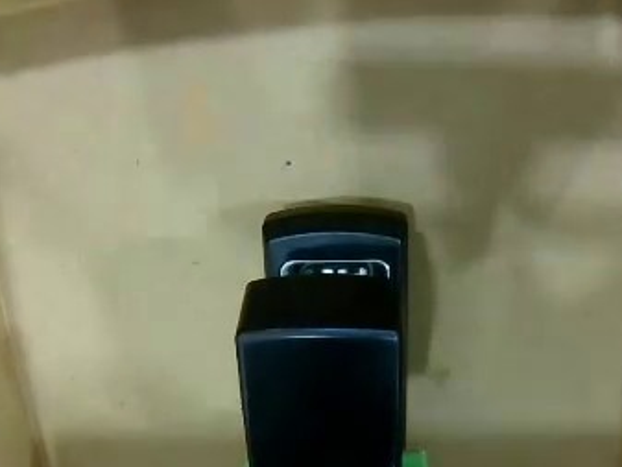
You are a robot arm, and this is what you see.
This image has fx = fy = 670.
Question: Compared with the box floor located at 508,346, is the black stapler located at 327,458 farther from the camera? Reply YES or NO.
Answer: NO.

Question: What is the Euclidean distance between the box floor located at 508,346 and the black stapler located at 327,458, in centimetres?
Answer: Roughly 7.4 cm.

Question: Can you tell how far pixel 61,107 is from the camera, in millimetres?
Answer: Roughly 174 mm.

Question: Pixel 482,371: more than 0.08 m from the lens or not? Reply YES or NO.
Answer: YES.

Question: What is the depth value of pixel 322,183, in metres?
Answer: Roughly 0.170 m.

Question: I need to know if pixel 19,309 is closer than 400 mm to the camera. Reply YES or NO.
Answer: YES.

